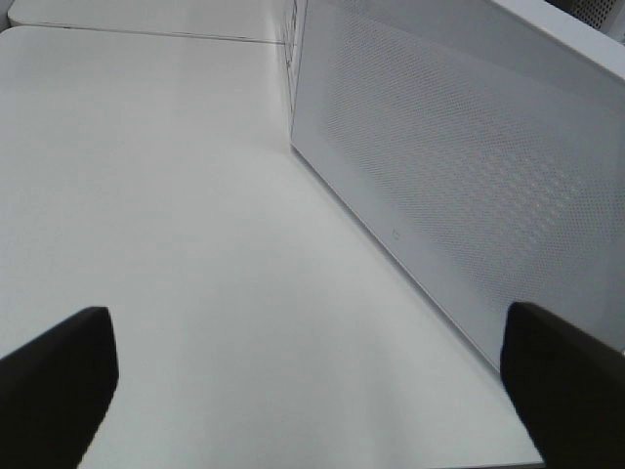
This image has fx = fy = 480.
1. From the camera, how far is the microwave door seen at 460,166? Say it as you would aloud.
Thirty-four centimetres
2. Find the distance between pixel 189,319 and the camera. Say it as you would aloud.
Thirty-nine centimetres
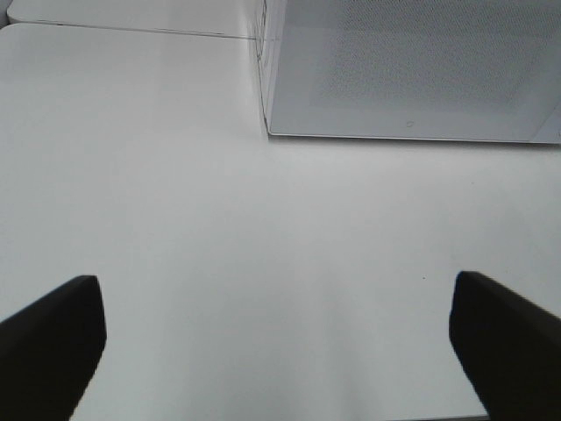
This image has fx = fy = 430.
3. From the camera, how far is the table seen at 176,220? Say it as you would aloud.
Forty-four centimetres
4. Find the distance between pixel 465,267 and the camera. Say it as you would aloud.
Forty-five centimetres
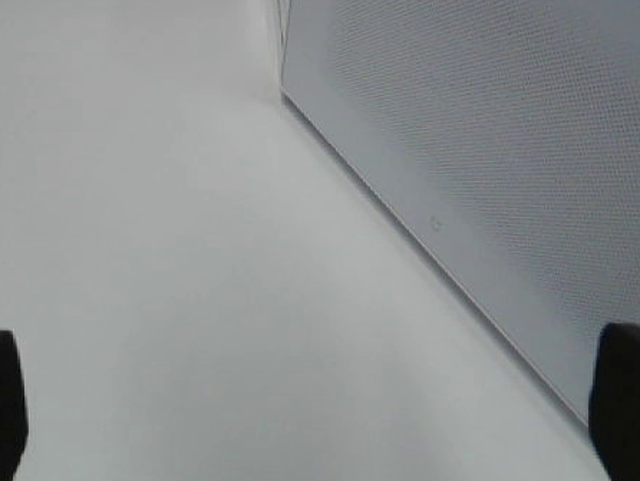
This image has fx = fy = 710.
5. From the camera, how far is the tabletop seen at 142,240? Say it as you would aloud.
Forty-four centimetres
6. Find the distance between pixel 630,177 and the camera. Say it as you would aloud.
Thirty-one centimetres
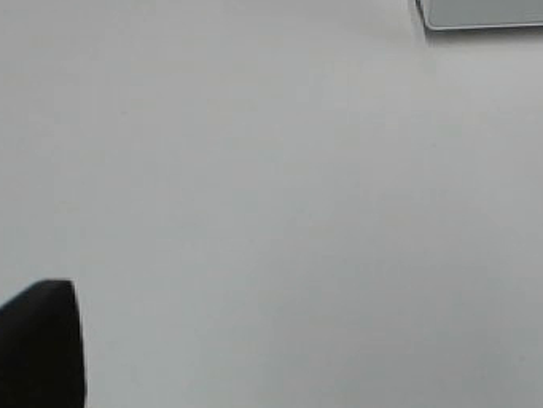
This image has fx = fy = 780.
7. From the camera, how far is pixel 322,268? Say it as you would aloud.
Forty-two centimetres
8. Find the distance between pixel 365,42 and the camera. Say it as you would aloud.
Fifty-three centimetres
